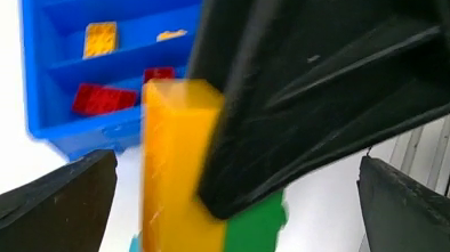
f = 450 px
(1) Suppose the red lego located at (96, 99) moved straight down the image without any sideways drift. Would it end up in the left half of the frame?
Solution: yes
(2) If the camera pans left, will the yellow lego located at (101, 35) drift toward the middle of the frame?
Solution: yes
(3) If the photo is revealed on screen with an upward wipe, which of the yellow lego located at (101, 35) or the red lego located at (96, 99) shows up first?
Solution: the red lego
